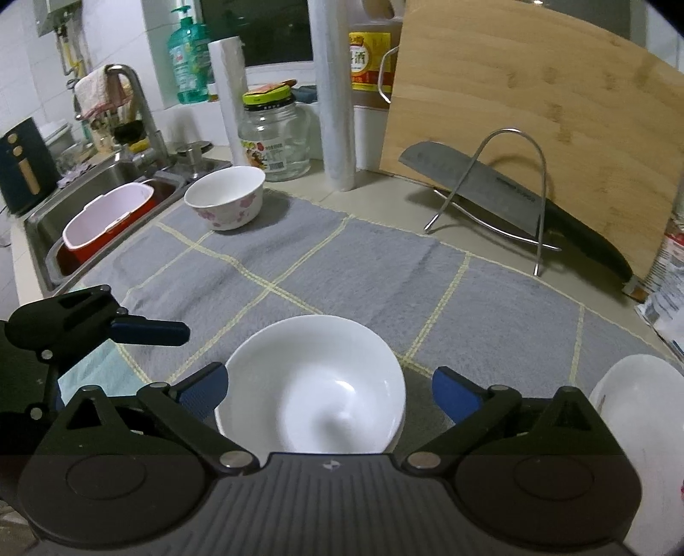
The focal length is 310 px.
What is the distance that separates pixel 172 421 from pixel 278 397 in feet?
0.456

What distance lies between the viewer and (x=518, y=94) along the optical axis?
237 millimetres

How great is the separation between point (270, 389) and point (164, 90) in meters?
0.840

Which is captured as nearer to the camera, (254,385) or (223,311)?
(254,385)

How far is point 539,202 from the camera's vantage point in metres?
0.260

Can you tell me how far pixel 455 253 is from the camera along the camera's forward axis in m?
0.335

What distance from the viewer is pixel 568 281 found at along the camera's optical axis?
0.293m

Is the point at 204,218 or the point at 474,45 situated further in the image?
the point at 204,218

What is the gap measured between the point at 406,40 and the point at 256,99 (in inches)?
8.85

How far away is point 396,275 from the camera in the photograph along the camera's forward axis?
318 millimetres

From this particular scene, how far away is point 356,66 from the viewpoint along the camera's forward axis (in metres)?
0.371

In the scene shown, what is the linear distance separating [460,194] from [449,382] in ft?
0.888

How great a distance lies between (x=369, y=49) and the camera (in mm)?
345

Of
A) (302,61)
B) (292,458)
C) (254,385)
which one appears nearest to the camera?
(292,458)

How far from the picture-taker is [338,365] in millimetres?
208

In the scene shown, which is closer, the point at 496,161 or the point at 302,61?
the point at 496,161

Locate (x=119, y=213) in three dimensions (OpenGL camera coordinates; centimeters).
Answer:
(-45.8, 17.0, -56.4)

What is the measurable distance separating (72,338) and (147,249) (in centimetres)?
28.9

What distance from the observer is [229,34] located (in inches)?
21.72

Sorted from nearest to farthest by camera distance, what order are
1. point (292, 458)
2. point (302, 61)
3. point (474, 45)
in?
point (292, 458)
point (474, 45)
point (302, 61)

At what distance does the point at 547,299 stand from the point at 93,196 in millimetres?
1140

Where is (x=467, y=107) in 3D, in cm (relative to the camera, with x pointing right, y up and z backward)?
(14.6, 19.7, -27.6)

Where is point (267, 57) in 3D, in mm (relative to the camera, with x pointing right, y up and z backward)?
(-143, 528, -562)
